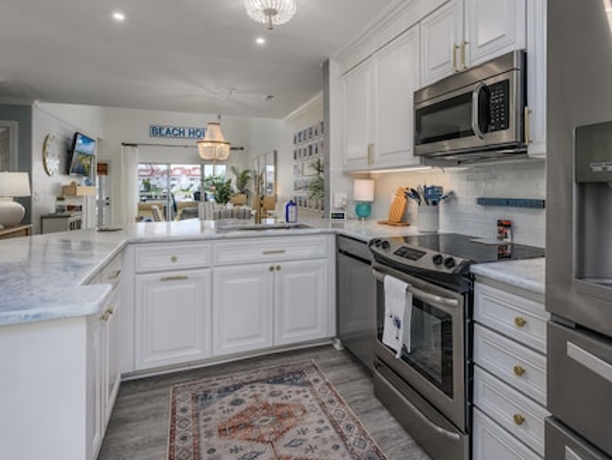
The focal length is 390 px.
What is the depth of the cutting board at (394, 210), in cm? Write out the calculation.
Edges: (400, 187), (400, 226)
True span: about 31.9 cm
Span in pixels = 226 - 187 = 39 px
Distance = focal length * true span / span in pixels = 390 * 31.9 / 39 = 319.0 cm
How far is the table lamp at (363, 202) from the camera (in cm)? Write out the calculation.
Edges: (363, 178), (363, 220)
True span: about 38.0 cm
Span in pixels = 220 - 178 = 42 px
Distance = focal length * true span / span in pixels = 390 * 38.0 / 42 = 352.9 cm
